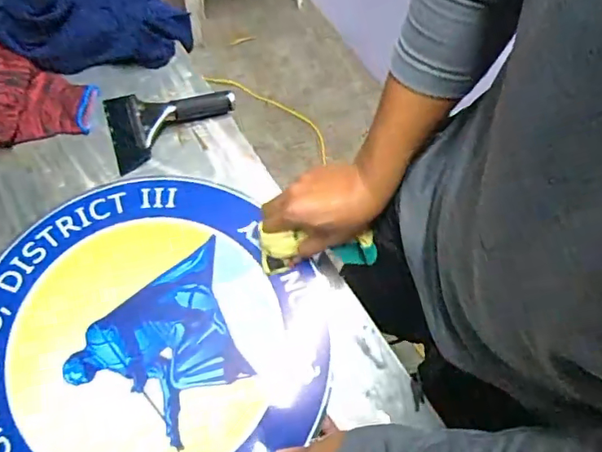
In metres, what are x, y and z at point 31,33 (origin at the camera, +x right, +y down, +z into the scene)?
(-0.374, -0.267, 0.717)

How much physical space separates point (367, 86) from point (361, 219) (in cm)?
132.7

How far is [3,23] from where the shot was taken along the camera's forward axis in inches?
28.13

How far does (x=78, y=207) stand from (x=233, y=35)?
1.317 meters

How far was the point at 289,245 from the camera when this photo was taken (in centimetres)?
54.9

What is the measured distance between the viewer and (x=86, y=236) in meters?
0.589

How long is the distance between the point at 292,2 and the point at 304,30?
0.399 ft

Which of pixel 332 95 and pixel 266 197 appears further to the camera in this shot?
pixel 332 95

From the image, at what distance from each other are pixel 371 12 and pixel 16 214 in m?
1.454

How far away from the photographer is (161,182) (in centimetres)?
62.3

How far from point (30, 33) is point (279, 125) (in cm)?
97.6

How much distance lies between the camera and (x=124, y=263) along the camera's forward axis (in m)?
0.604

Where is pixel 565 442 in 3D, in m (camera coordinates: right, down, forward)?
(0.180, 0.147, 0.345)

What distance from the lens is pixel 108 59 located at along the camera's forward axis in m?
0.754

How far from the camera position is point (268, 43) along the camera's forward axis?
1.786 metres

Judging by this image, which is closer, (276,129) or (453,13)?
(453,13)

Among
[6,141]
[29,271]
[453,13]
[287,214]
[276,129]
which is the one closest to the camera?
[453,13]

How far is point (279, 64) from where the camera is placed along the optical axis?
175.8 centimetres

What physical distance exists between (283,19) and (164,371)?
62.07 inches

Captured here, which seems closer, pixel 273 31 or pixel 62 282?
pixel 62 282

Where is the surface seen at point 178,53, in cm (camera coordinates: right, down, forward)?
(-18.4, -26.0, 77.6)

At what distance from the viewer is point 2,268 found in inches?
22.56

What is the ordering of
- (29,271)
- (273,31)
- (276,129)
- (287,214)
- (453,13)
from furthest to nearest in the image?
(273,31), (276,129), (29,271), (287,214), (453,13)
